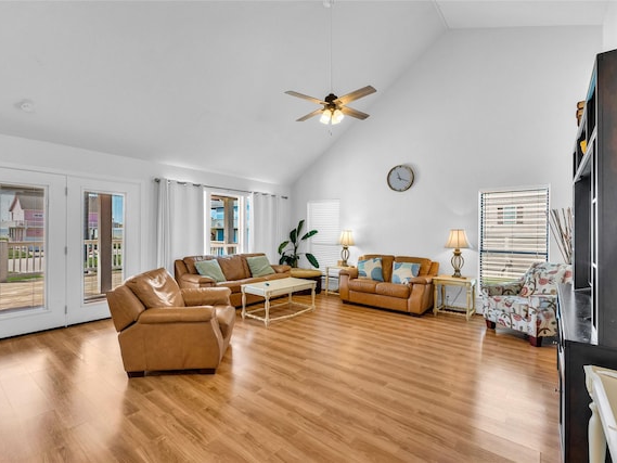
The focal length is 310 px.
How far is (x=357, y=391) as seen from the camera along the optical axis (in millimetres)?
2598

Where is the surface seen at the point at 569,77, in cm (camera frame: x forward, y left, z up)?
(439, -366, 216)

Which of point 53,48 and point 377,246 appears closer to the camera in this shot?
point 53,48

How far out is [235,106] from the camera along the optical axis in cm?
476

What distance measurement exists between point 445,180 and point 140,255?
530 centimetres

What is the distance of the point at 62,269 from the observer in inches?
165

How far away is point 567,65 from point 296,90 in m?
3.87

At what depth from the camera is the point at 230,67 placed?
410 centimetres

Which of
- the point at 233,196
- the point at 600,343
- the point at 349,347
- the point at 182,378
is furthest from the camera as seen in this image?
the point at 233,196

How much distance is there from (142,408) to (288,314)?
278 centimetres

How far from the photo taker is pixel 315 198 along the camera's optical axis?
23.9ft

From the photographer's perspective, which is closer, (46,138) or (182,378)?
(182,378)

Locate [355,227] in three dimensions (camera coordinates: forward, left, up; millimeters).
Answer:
(6568, -979, 91)

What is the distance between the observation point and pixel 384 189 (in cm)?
614

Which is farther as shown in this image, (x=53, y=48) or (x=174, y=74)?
(x=174, y=74)

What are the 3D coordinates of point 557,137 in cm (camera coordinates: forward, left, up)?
(448, -357, 135)

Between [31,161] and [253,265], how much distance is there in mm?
3623

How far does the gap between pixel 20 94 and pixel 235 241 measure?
13.6 ft

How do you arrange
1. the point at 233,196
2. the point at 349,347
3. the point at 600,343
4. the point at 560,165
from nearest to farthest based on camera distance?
1. the point at 600,343
2. the point at 349,347
3. the point at 560,165
4. the point at 233,196

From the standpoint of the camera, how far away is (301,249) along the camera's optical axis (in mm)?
7589

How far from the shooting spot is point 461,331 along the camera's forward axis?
427cm

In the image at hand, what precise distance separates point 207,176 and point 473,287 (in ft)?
16.9

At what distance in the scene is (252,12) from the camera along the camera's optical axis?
352 centimetres
